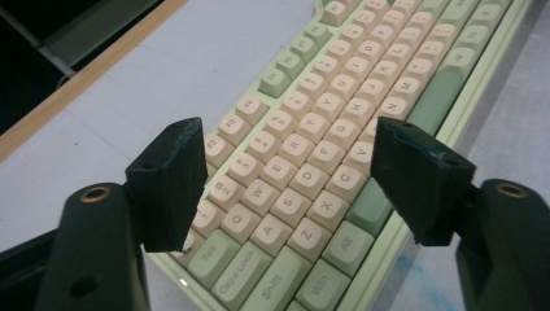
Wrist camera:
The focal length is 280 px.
(1) Looking at this photo, what's the depth of pixel (103, 117) in mm?
Solution: Roughly 300 millimetres from the viewpoint.
(2) Estimate the distance between the camera and pixel (523, 201). Measure in mm.
Solution: Maybe 67 millimetres.
(3) Camera-to-pixel (175, 188) range in mm?
Solution: The depth is 81 millimetres.
(4) Quick one: depth of pixel (142, 138) in mm?
Solution: Somewhere near 265 millimetres.
(5) From the camera, how far is pixel (509, 31) in mm?
Solution: 192 millimetres.
(6) Between pixel (448, 53) and pixel (105, 230), which is further from where the shot was taken?
Solution: Probably pixel (448, 53).
